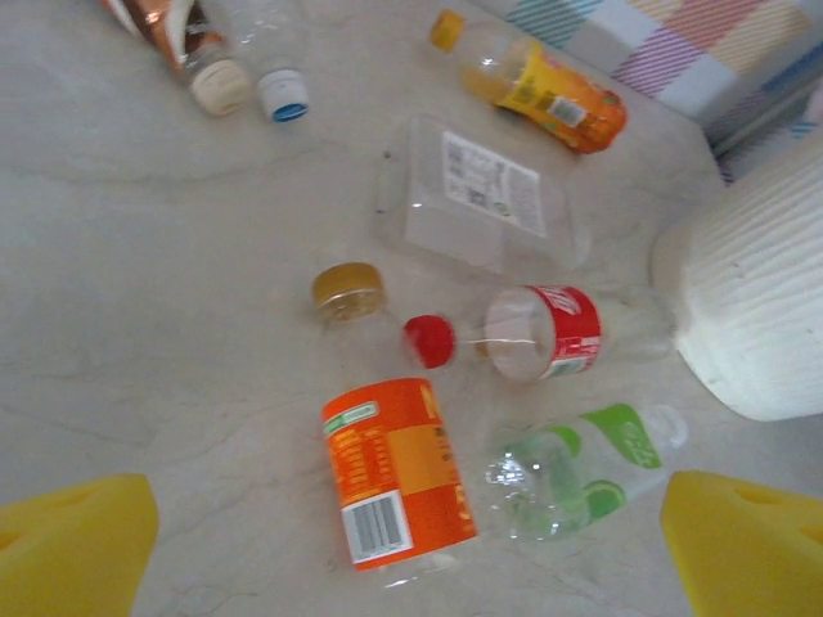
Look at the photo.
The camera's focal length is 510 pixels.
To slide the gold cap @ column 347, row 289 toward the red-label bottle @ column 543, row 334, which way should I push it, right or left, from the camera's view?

Right

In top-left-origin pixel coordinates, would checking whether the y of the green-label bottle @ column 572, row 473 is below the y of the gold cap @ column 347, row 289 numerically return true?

No

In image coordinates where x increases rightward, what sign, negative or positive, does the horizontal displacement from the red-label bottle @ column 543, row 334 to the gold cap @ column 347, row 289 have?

Negative

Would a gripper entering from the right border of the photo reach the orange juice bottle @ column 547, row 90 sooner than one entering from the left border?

Yes

